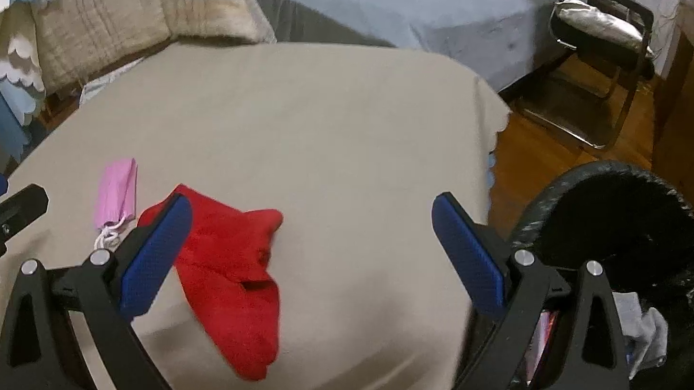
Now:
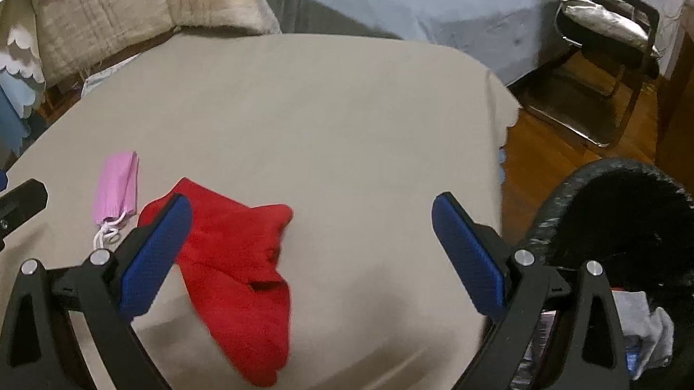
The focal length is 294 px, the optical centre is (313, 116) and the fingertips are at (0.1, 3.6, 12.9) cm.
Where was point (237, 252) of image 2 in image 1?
[230, 254]
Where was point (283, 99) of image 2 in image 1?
[277, 107]
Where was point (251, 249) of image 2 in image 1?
[243, 251]
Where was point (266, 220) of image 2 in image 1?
[257, 224]
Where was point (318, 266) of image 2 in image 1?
[304, 267]
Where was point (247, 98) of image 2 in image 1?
[242, 106]
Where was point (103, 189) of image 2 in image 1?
[103, 194]
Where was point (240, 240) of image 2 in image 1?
[233, 243]
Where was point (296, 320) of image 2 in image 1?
[285, 317]
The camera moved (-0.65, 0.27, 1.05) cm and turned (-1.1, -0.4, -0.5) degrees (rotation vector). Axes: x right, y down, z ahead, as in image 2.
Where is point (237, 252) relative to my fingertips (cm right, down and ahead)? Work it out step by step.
Same point in image 1: (230, 254)
Lens distortion: too large to triangulate
Depth ≈ 14.9 cm
Right of the camera ≈ -4.3 cm
Down from the camera ≈ 7.7 cm
From the fingertips = (right, down, depth) − fingertips = (-4.3, 7.7, 14.9) − (0.1, 3.6, 12.9) = (-4.4, 4.1, 2.0) cm
Between the fingers? no
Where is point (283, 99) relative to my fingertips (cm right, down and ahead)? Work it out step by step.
Same point in image 1: (277, 107)
Lens distortion: small
With the camera's turn undone = (277, 107) rotated by (1.1, 0.4, 0.5) degrees = (279, 101)
Parallax in x = 279 − 283 = -4 px, too small to triangulate
Depth ≈ 31.2 cm
Right of the camera = (x − centre x) × depth / focal length = (283 − 313) × 31.2 / 294 = -3.2 cm
Down from the camera = (y − centre y) × depth / focal length = (99 − 116) × 31.2 / 294 = -1.8 cm
From the fingertips = (right, down, depth) − fingertips = (-3.2, -1.8, 31.2) − (0.1, 3.6, 12.9) = (-3.3, -5.4, 18.3) cm
Between the fingers? no
